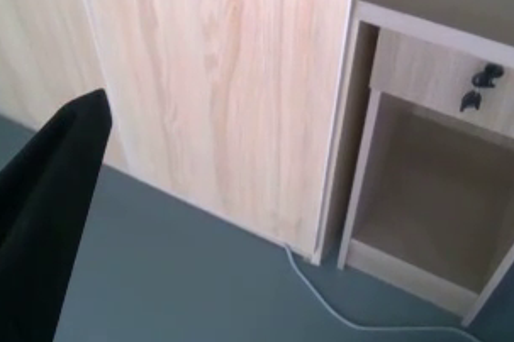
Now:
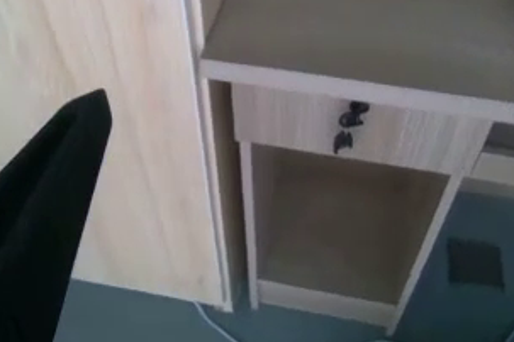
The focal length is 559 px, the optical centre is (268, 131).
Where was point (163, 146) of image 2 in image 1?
[302, 80]
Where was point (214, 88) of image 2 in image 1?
[362, 32]
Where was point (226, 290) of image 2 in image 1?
[319, 240]
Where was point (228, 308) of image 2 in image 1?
[315, 261]
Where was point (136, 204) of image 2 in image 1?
[263, 133]
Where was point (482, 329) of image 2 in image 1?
out of view
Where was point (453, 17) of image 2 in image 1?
out of view
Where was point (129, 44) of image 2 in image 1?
out of view
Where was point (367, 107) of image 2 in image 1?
[501, 71]
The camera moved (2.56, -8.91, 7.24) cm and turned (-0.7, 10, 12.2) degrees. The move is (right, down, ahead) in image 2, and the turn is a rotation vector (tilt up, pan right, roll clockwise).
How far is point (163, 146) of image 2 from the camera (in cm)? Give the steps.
In image 1: (302, 80)
Lens distortion: small
Without the rotation = (302, 80) rotated by (0.7, -10, -12.2) degrees = (192, 77)
Shift in y = 77 - 146 = -69 px
Pixels from centre = 77 - 131 = -54 px
Depth = (focal length * move down - pixels from centre * move ahead) / shift = (559 * (-8.91) - (-54) * 7.24) / (-69) = (-4980.69 - (-390.96)) / (-69) = -4589.73 / (-69) = 66.5 cm
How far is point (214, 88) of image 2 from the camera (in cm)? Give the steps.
In image 1: (362, 32)
Lens distortion: small
Without the rotation = (362, 32) rotated by (0.7, -10, -12.2) degrees = (241, 19)
Shift in y = 19 - 88 = -69 px
Pixels from centre = 19 - 131 = -112 px
Depth = (focal length * move down - pixels from centre * move ahead) / shift = (559 * (-8.91) - (-112) * 7.24) / (-69) = (-4980.69 - (-810.88)) / (-69) = -4169.81 / (-69) = 60.4 cm
